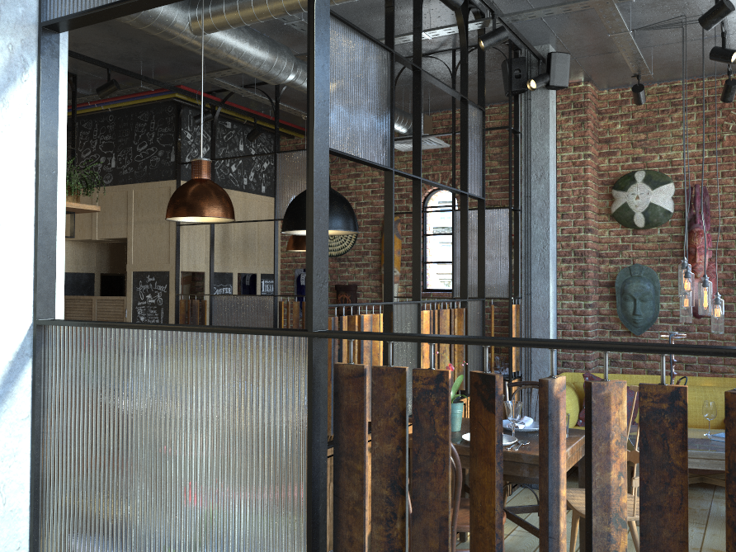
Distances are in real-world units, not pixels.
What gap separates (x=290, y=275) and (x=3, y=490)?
22.6 feet

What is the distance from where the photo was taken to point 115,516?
146 centimetres

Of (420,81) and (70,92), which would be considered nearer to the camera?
(420,81)

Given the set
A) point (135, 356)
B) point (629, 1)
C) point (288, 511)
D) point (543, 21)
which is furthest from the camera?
point (543, 21)

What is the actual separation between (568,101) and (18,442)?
5971mm

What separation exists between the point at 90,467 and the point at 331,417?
1.65m

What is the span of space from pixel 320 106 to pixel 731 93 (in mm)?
5322

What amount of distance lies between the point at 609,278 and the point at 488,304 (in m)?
1.16

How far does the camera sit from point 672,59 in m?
5.95

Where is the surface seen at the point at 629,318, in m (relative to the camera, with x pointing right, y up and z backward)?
(2.31, -0.38, -6.62)

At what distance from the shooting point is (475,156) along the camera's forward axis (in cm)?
476

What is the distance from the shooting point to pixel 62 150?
1639 mm

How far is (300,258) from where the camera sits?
8298 millimetres

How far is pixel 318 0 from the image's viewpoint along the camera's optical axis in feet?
4.11

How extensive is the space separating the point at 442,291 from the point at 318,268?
6400 mm

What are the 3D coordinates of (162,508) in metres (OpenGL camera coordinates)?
(-0.40, -0.45, -1.40)

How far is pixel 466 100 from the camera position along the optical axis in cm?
458

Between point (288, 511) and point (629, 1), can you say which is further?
point (629, 1)

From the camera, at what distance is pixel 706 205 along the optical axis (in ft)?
20.8

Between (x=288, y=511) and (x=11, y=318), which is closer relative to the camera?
(x=288, y=511)

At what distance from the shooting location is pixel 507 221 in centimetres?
540

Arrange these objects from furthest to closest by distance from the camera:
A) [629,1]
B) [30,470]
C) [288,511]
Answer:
1. [629,1]
2. [30,470]
3. [288,511]

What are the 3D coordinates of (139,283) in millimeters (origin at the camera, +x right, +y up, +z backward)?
(-2261, -74, -7077)
